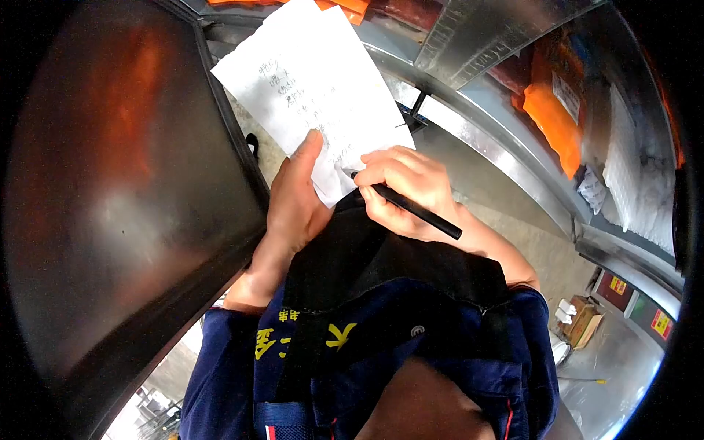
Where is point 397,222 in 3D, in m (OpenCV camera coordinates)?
(0.046, 0.001, 0.201)

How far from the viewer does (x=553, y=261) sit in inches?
56.96

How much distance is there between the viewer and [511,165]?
36.1 centimetres

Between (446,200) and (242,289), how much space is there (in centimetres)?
25.4

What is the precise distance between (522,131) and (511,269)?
26.7cm

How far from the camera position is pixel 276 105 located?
176mm

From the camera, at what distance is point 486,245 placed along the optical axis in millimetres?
235

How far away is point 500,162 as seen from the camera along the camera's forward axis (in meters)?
0.361

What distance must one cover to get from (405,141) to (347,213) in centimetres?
9.8

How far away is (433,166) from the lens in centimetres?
18.2

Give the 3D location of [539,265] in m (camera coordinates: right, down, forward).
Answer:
(1.599, 0.370, 1.333)

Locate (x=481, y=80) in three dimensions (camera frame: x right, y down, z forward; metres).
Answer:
(0.243, -0.253, 0.293)

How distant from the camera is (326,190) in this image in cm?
23.0

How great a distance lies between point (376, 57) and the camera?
0.322m

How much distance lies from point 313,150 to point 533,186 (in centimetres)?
47.5

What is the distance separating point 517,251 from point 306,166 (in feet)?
1.002

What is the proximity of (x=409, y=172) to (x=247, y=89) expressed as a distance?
0.154 metres

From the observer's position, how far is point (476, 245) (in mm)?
229
